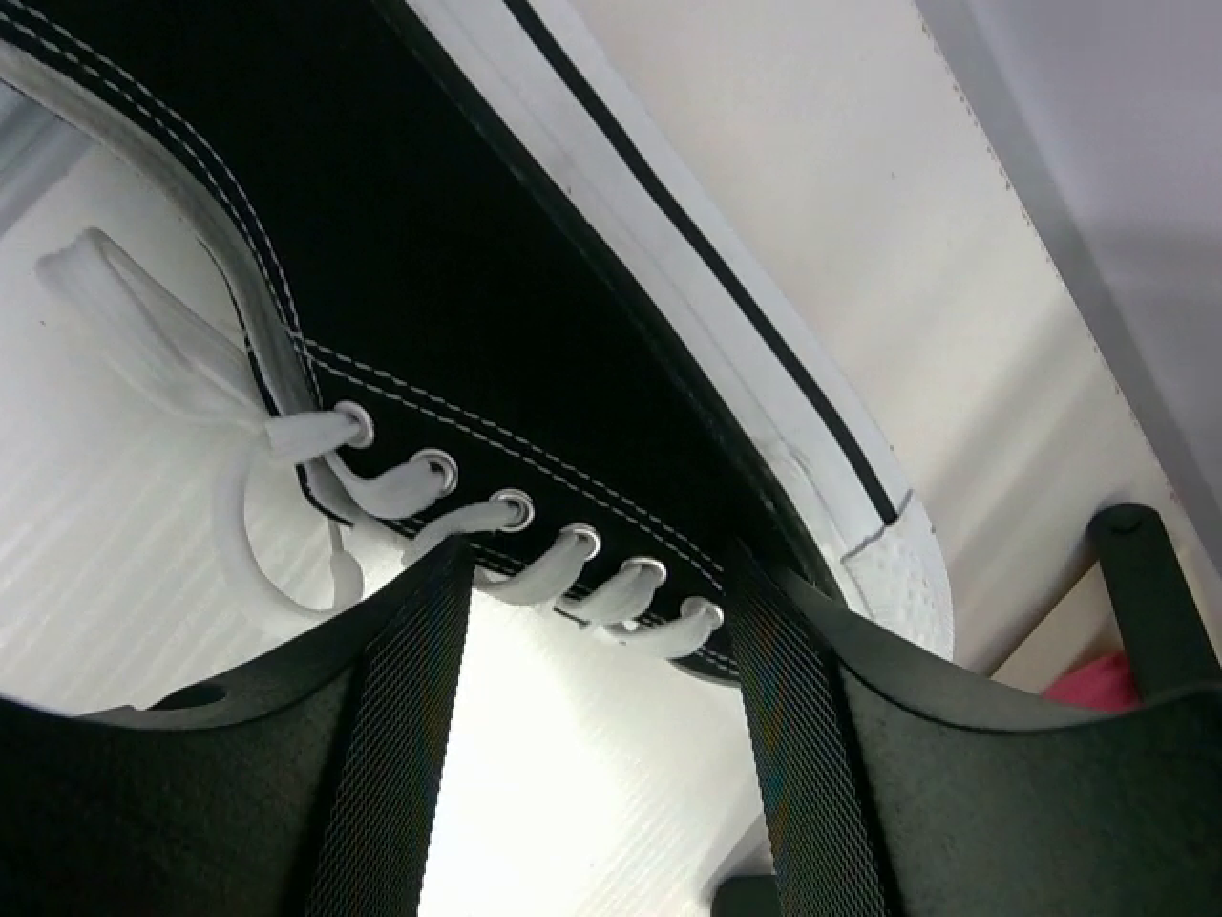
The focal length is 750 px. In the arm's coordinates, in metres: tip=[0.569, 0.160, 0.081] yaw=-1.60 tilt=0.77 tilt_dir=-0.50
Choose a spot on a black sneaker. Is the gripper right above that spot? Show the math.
Black sneaker: pixel (520, 342)
Going straight down, the gripper lands at: (596, 554)
Gap right in the image ≈ -0.018 m
Gap up in the image ≈ 0.042 m
Image right, in the arm's axes = (cos(yaw), sin(yaw)) = (cos(-1.60), sin(-1.60)) = (-0.029, -1.000)
Image up, in the arm's axes = (-sin(yaw), cos(yaw)) = (1.000, -0.029)
Move = gap right * image right + gap up * image up = -0.018 * (-0.029, -1.000) + 0.042 * (1.000, -0.029) = (0.043, 0.017) m
New position = tip + move = (0.569, 0.160) + (0.043, 0.017) = (0.612, 0.177) m
Length of the move = sqrt(0.043^2 + 0.017^2) = 0.046 m
Lined up (within 0.02 m)? 0.046 >= 0.02, so no
